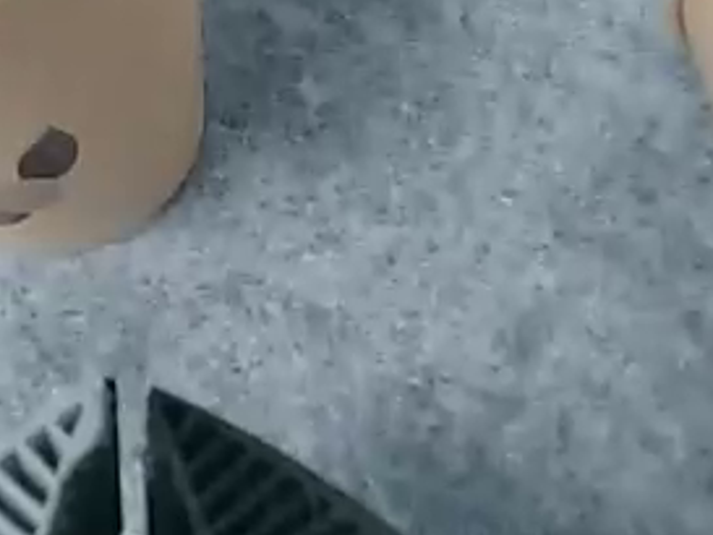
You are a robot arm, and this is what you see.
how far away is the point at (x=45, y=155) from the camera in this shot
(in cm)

13.9 cm

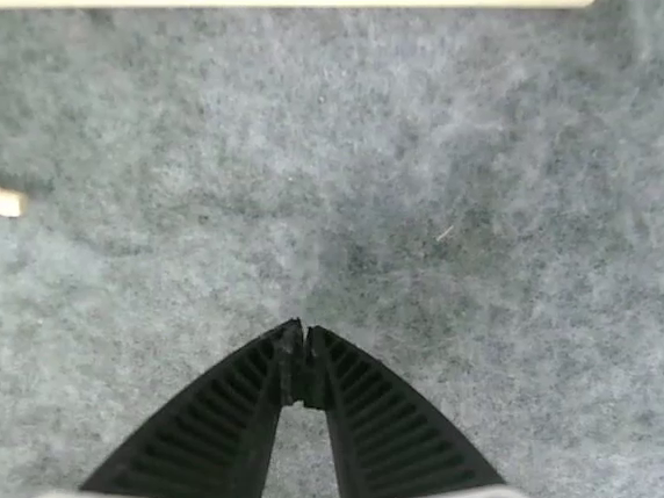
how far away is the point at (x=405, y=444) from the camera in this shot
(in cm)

8.9 cm

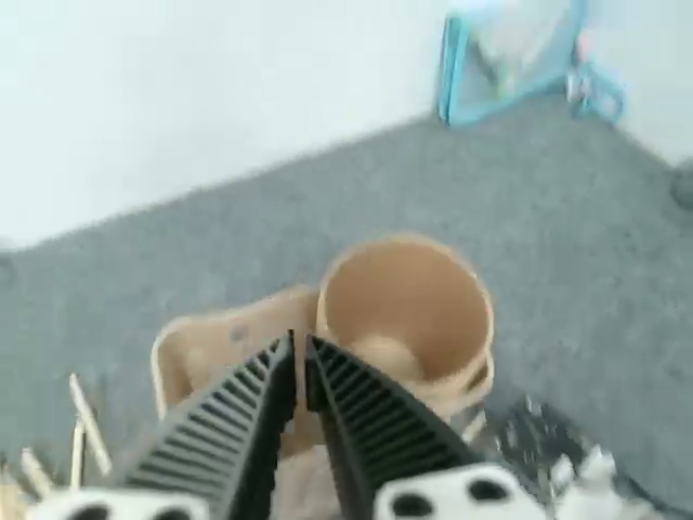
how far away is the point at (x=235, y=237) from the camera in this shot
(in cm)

45.1 cm

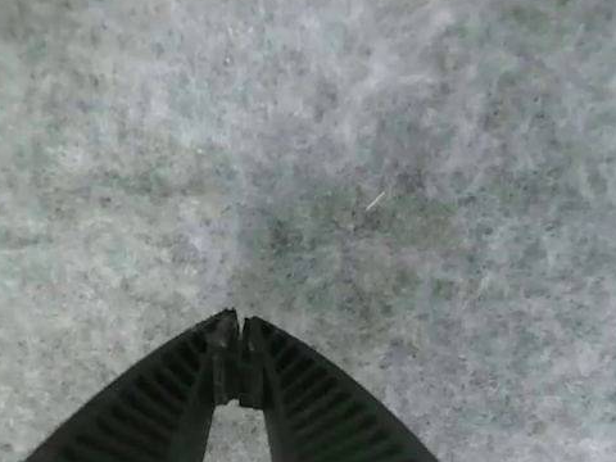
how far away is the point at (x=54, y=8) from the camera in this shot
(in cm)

11.3 cm

